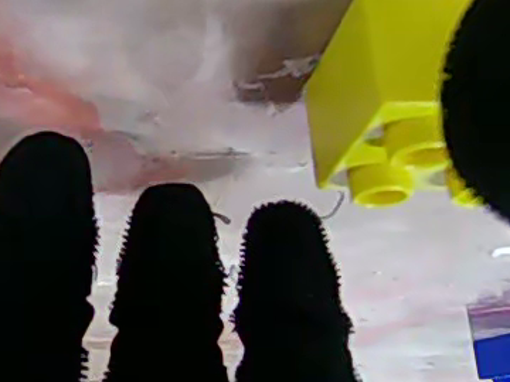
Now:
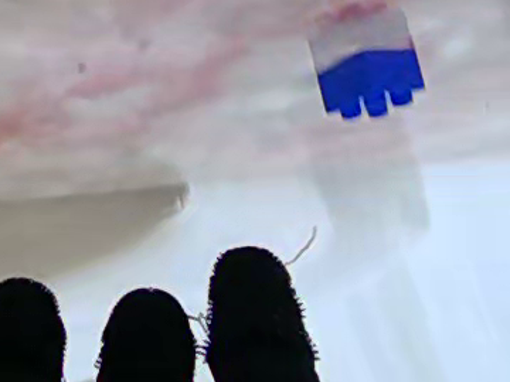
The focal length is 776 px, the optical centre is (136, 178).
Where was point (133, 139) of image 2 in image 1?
hidden
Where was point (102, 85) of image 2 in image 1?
hidden
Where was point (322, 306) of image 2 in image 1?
out of view
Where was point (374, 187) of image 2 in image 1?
out of view
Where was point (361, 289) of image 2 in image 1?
out of view
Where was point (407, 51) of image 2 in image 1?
out of view
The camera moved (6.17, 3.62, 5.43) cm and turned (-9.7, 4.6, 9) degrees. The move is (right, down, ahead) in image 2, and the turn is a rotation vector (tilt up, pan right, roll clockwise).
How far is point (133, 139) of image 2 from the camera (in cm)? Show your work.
Match in image 1: hidden, so can't triangulate
Estimated depth ≈ 40.3 cm
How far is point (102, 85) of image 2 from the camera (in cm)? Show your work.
Match in image 1: hidden, so can't triangulate
Estimated depth ≈ 30.8 cm
